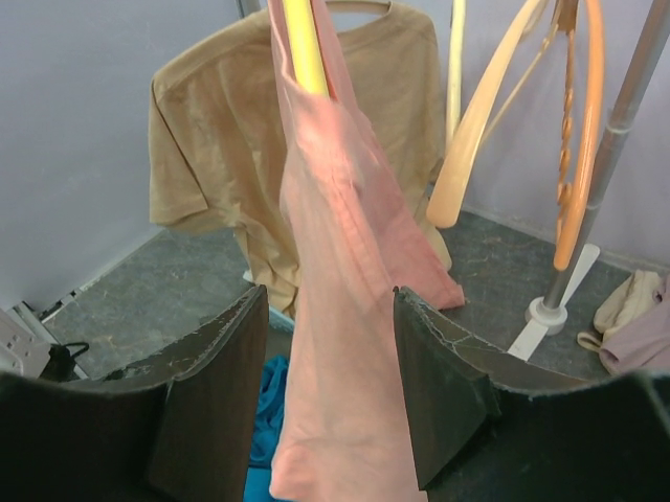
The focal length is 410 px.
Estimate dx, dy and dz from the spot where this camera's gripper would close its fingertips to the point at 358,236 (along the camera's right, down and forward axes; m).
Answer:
(0.011, -0.023, 0.010)

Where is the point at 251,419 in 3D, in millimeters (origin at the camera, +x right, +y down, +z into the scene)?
(-24, 48, 116)

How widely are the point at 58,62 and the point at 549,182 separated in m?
0.884

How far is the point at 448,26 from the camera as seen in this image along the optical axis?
2.160 ft

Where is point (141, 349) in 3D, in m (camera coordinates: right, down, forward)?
(-0.336, 0.170, 0.707)

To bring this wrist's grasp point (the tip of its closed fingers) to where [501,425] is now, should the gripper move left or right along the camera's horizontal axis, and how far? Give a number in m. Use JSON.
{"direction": "right", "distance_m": 0.025}

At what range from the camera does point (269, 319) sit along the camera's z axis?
2.119ft

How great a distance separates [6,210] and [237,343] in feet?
2.817

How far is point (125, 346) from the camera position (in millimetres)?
716

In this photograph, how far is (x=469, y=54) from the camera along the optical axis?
2.184 feet

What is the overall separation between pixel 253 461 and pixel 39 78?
718 millimetres

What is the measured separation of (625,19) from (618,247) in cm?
37.1

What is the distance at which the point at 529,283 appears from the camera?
71.7 cm

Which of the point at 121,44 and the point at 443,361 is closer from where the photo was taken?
the point at 443,361

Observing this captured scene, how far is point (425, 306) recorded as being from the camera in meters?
0.120

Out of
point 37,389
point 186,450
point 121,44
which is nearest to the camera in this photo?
point 37,389

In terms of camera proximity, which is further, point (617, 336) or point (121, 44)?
point (121, 44)

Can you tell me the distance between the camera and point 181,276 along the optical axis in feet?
2.684

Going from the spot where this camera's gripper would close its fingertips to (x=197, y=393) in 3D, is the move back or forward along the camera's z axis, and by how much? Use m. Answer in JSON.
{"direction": "back", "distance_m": 0.079}

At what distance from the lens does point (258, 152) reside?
593mm

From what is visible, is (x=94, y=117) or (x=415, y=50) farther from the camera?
(x=94, y=117)

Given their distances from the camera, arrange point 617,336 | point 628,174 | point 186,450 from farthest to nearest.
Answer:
point 628,174
point 617,336
point 186,450

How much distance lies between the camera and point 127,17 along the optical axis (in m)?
0.760

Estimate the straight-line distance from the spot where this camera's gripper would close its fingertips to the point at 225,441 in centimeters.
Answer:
7.0

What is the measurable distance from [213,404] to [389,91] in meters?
0.620

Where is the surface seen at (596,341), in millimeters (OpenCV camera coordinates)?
(399, 136, 618)

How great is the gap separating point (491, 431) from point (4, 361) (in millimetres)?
371
